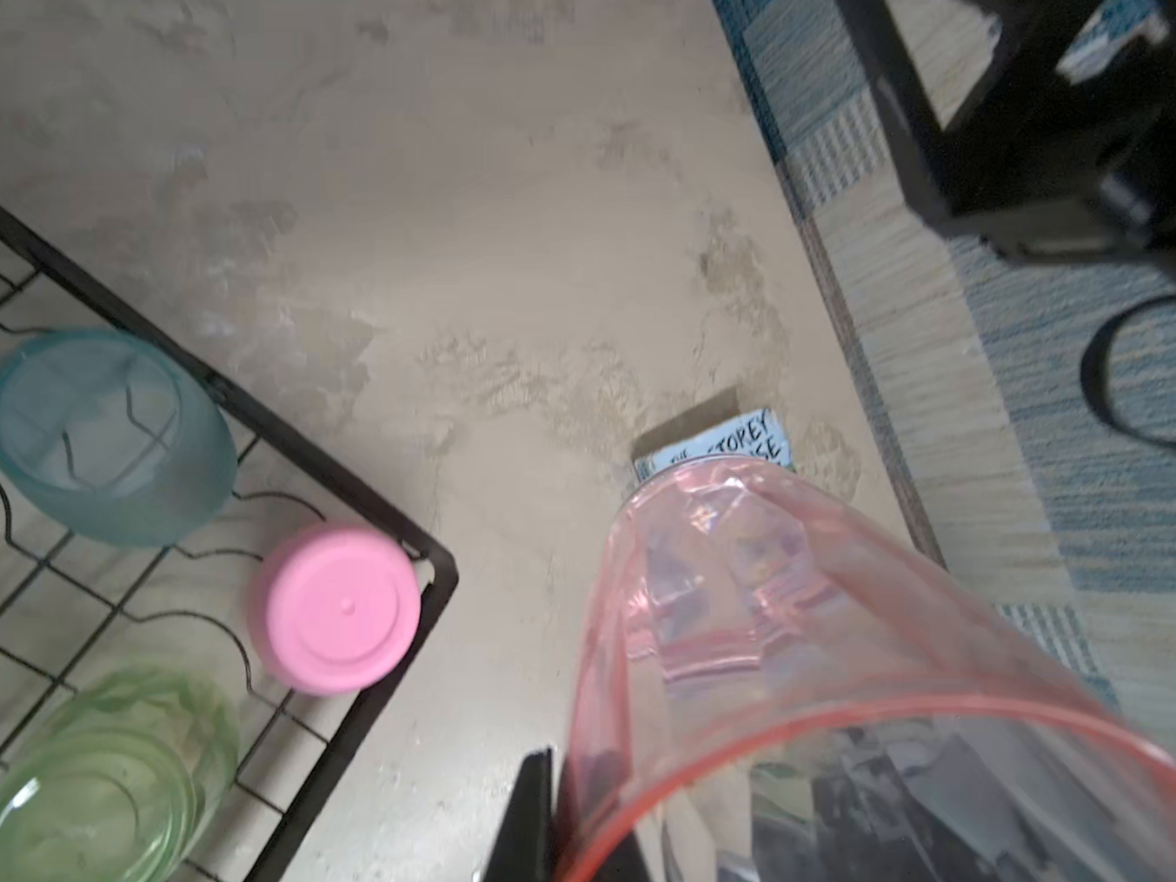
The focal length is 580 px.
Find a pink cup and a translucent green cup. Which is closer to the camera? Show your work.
Pink cup: at (334, 591), depth ≈ 23.0 cm
Translucent green cup: at (114, 786), depth ≈ 20.2 cm
Comparison: 20.2 < 23.0
Closer to the camera: translucent green cup
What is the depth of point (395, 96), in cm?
41.2
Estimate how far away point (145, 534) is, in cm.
25.3
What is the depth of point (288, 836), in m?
0.296
